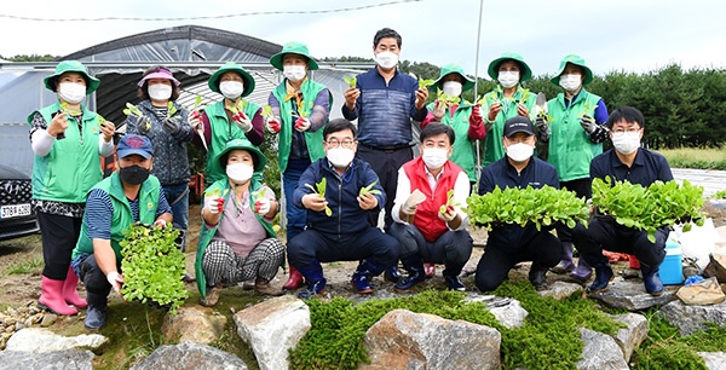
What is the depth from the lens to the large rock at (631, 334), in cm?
386.9
